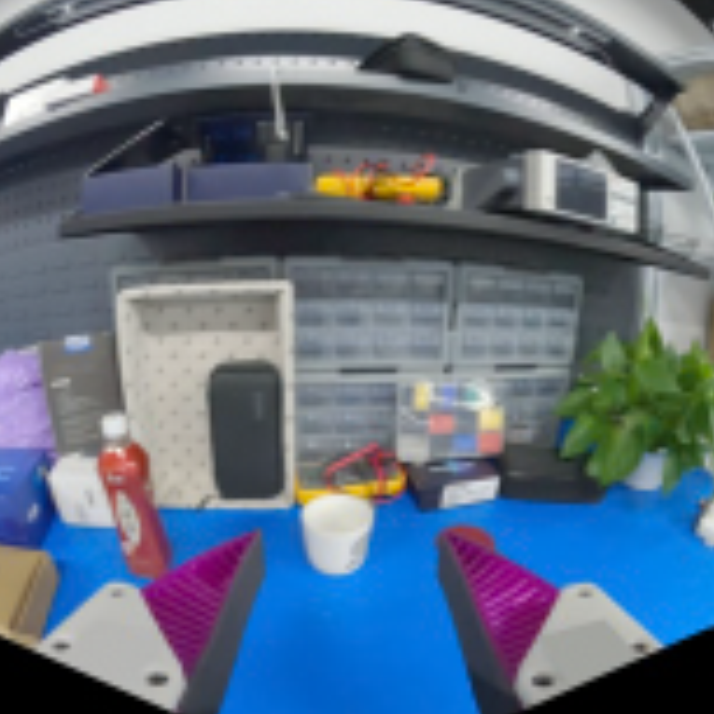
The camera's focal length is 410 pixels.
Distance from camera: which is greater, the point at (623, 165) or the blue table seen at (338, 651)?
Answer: the point at (623, 165)
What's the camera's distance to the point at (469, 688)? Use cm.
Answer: 29.3cm
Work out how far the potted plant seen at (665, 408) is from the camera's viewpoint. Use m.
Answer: 0.533m
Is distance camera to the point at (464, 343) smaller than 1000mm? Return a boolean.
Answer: true
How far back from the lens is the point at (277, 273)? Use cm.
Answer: 61.4cm
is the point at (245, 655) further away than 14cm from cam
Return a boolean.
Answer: true
